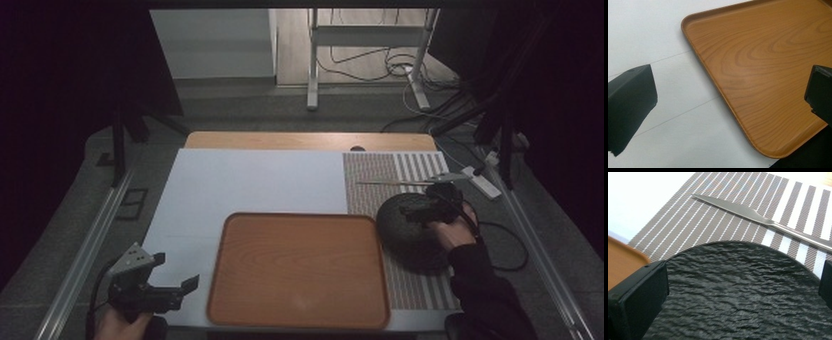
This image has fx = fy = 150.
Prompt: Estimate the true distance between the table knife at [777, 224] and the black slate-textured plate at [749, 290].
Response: approx. 4.0 inches

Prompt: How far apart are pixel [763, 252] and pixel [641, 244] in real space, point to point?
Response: approx. 5.9 inches

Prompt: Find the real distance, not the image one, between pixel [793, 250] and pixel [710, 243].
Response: approx. 4.1 inches

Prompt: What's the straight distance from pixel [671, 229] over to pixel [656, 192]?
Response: approx. 3.3 inches

